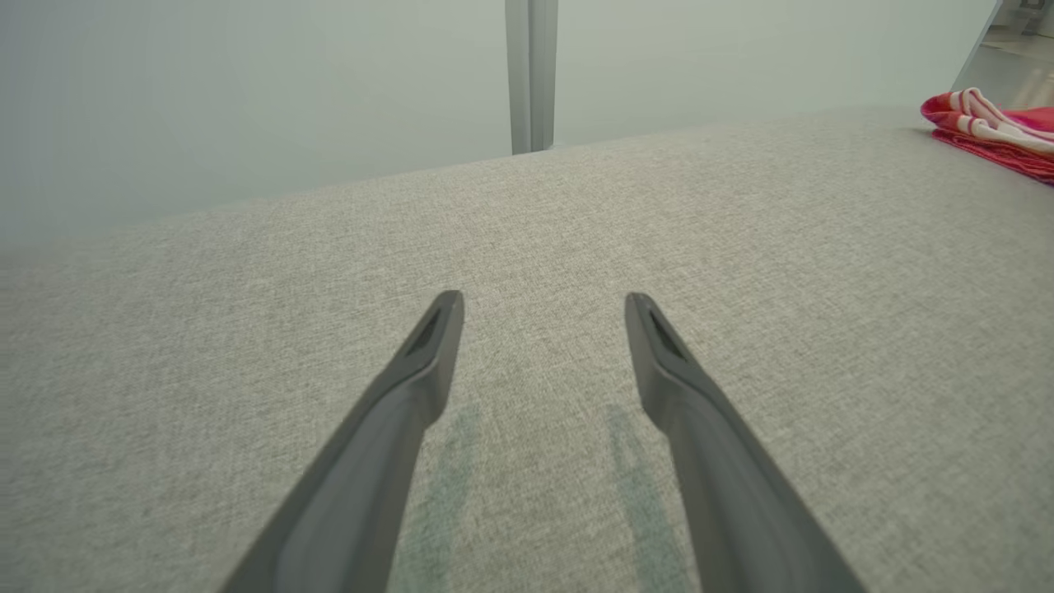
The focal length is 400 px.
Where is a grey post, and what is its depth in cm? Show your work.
Location: (531, 75)
Endpoints: (508, 77), (555, 77)
Size in the image = 555 − 508 = 47 px
Real size ≈ 7.1 cm
Distance from the camera = focal length × real size ÷ size in the image = 400 × 7.1 ÷ 47 = 60.4 cm
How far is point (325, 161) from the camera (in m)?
0.539
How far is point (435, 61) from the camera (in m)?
0.511
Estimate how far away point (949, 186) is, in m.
0.254
